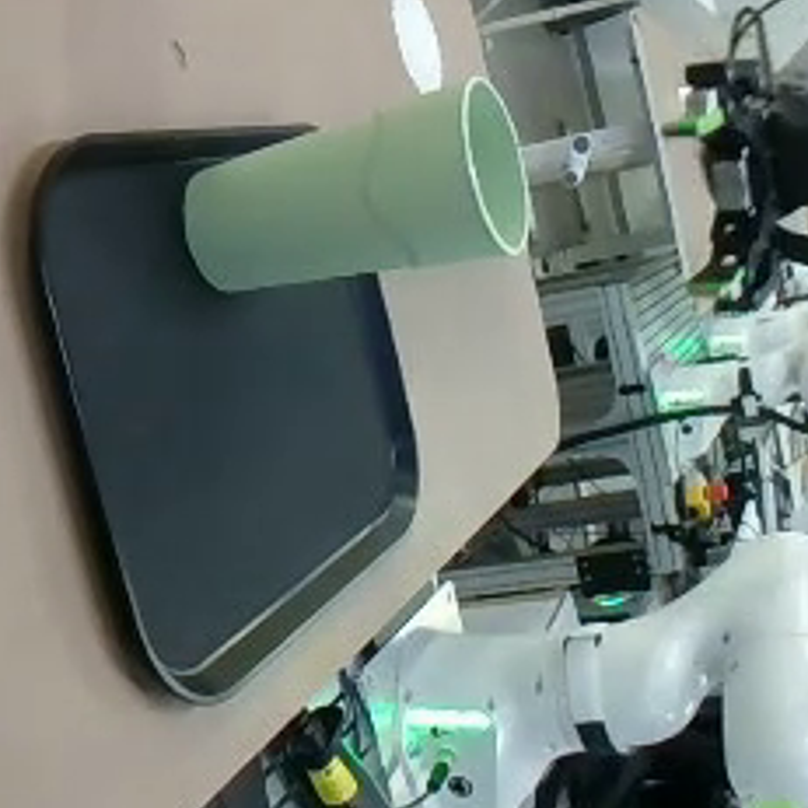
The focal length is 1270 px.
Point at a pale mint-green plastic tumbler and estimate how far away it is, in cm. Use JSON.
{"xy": [410, 190], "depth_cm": 56.3}
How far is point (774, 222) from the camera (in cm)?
73.4
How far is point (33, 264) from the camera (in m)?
0.506
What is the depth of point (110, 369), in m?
0.551
